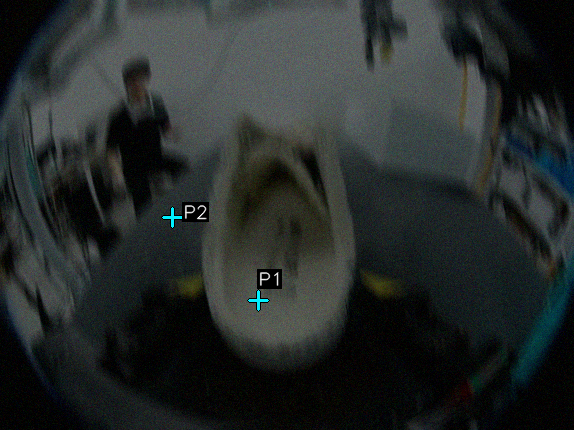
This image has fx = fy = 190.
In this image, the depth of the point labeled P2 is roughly 185 mm.
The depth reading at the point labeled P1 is 83 mm.
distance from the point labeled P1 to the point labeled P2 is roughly 159 mm
